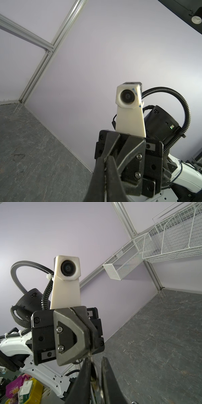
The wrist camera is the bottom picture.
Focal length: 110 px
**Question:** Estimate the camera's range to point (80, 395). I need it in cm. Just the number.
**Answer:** 6.1

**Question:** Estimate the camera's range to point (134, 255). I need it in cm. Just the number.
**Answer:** 61.7

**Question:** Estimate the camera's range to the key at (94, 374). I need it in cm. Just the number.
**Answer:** 8.8

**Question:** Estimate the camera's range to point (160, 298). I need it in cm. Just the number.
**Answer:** 77.5

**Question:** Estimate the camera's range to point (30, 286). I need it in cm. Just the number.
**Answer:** 63.3

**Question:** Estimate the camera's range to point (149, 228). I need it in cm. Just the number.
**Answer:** 62.5

